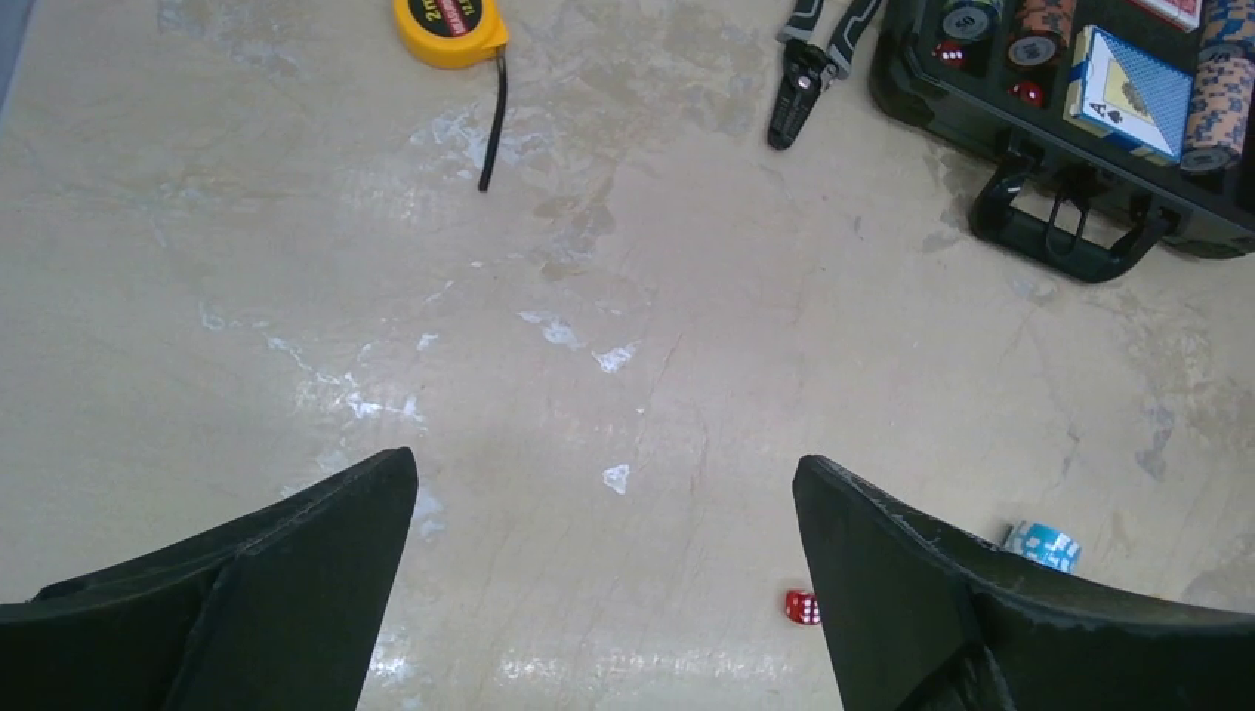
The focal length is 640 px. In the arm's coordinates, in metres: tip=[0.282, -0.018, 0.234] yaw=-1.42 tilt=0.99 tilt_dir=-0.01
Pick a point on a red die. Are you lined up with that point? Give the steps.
Red die: pixel (799, 615)
Spot straight below the gripper: (521, 449)
Gap right in the image: about 0.172 m
Gap up in the image: about -0.100 m
Image right, in the arm's axes = (cos(yaw), sin(yaw)) = (cos(-1.42), sin(-1.42)) = (0.150, -0.989)
Image up, in the arm's axes = (-sin(yaw), cos(yaw)) = (0.989, 0.150)
Move = gap right * image right + gap up * image up = 0.172 * (0.150, -0.989) + (-0.100) * (0.989, 0.150) = (-0.073, -0.185) m
New position = tip + move = (0.282, -0.018) + (-0.073, -0.185) = (0.209, -0.203) m
Length of the move = sqrt((-0.073)^2 + (-0.185)^2) = 0.199 m
Lined up (within 0.02 m)? 0.199 >= 0.02, so no
